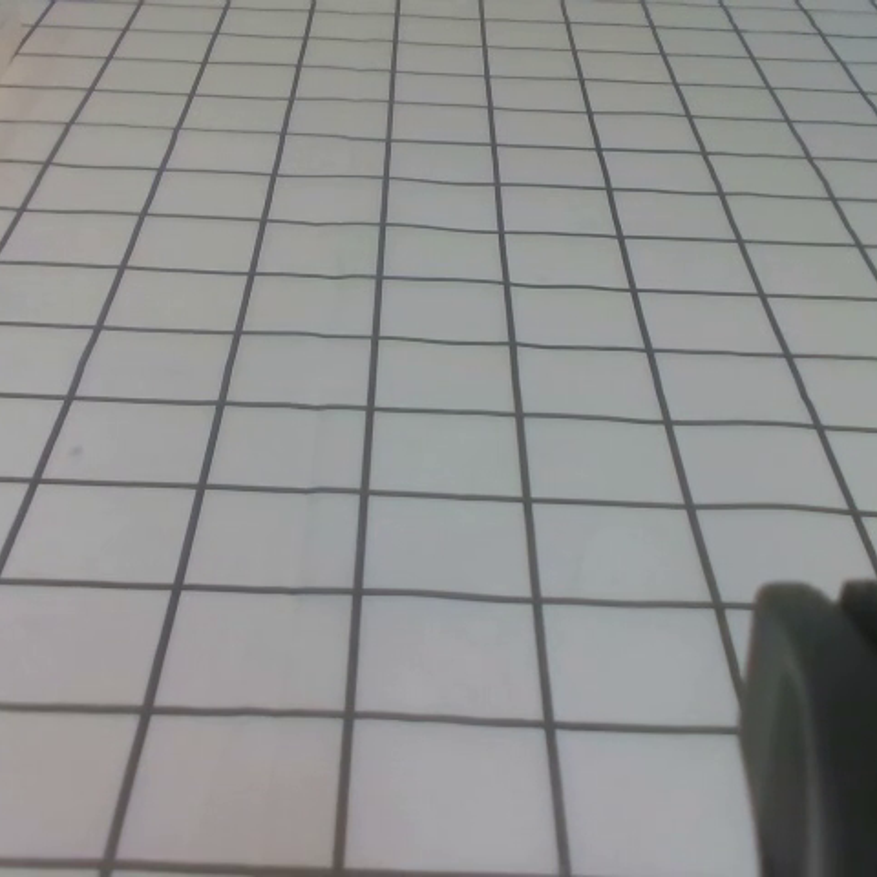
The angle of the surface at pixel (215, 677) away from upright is 90 degrees.
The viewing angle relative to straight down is 50 degrees.
